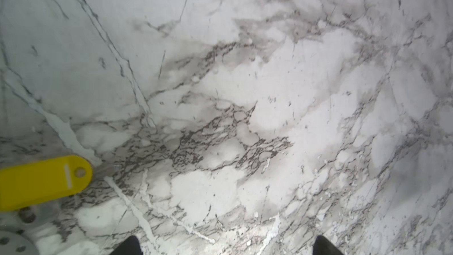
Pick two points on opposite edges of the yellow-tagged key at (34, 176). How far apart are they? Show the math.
Physical span ≈ 2.2 cm
Edges: (32, 162), (40, 203)
Span in the image = √((40 - 32)² + (203 - 162)²) = 42 px
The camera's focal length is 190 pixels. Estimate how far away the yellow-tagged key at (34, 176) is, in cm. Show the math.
Distance from the camera = focal length × physical span / span in the image = 190 × 2.2 / 42 = 10.0 cm
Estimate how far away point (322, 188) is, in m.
0.216
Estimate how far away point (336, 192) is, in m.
0.226
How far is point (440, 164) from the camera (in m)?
0.355
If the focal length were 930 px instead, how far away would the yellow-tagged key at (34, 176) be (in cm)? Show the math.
Distance from the camera = focal length × physical span / span in the image = 930 × 2.2 / 42 = 48.7 cm
